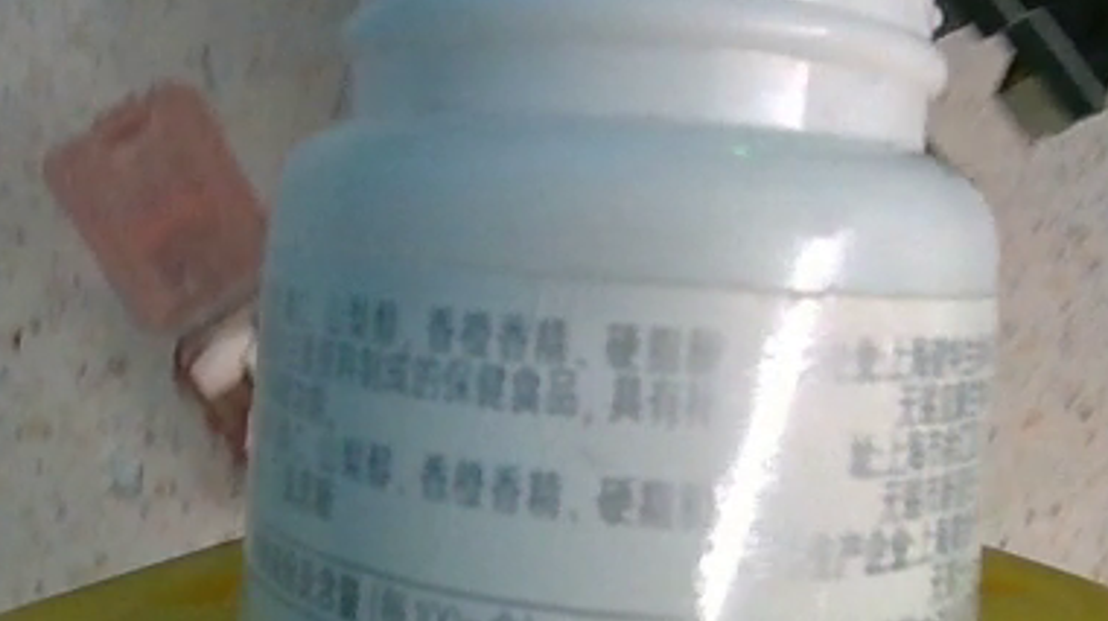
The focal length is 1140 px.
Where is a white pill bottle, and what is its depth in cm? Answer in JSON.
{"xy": [631, 336], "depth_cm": 5.3}
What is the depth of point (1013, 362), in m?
0.26
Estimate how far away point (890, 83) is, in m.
0.06
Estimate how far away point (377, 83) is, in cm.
6.3
